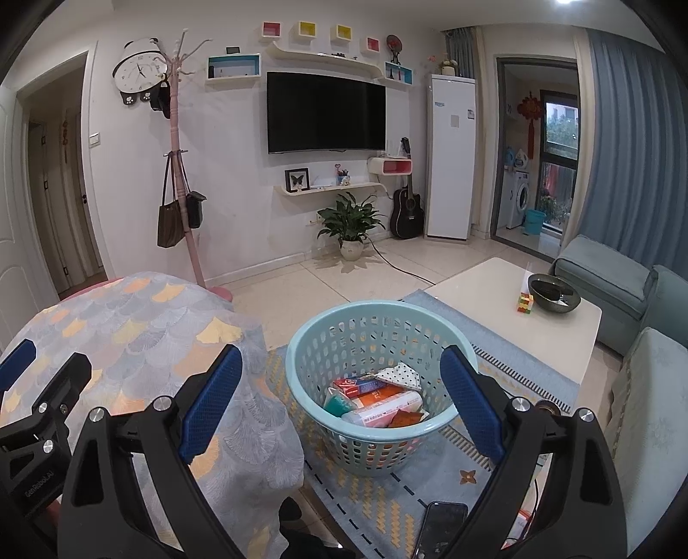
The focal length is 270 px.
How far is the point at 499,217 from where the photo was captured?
9.334ft

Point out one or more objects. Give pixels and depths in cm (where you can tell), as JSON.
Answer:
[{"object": "coat rack", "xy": [181, 172], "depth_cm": 123.1}, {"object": "white coffee table", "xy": [516, 327], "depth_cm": 75.3}, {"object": "dark bowl", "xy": [554, 293], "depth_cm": 85.2}, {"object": "light blue perforated basket", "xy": [344, 344], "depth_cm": 47.4}, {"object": "phone", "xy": [443, 529]}]

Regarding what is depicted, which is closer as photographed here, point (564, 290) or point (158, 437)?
point (158, 437)

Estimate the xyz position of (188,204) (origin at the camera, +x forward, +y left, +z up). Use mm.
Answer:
(1321, 908, 446)

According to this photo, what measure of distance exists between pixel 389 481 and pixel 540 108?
460.6cm

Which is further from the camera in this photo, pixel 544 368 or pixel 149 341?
pixel 544 368

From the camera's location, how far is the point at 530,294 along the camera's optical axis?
83.3 cm

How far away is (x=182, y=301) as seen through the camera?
0.318 meters

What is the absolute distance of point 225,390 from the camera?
9.3cm

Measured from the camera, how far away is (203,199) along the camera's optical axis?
137.6cm

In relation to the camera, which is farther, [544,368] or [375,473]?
[544,368]

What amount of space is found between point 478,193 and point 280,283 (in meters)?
2.209

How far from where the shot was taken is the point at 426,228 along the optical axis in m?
2.635

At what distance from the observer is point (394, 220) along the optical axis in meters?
2.559

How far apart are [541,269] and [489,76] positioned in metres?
2.121

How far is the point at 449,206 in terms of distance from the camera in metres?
2.438

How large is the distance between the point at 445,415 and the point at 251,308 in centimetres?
151.3

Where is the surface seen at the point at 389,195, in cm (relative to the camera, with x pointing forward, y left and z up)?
(246.3, -44.4, 82.1)
